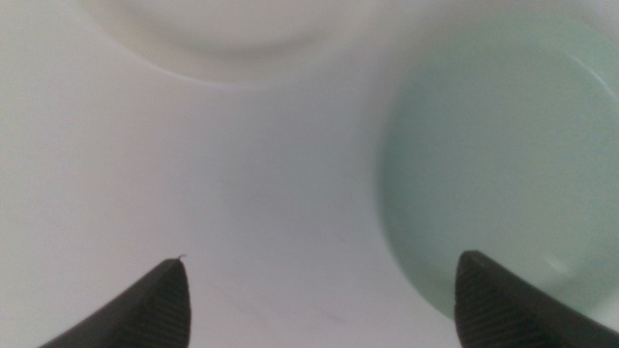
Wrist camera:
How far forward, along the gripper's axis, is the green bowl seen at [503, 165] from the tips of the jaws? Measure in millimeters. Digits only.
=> 149
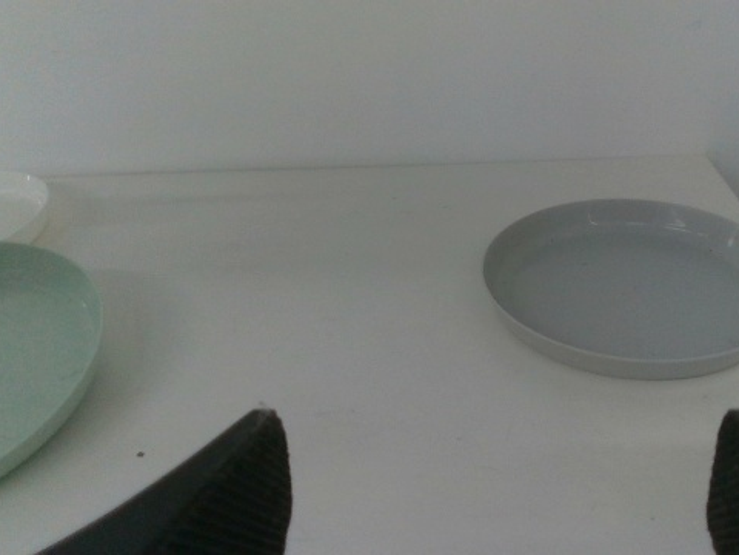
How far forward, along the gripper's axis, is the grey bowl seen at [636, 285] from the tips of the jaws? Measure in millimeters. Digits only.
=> 311
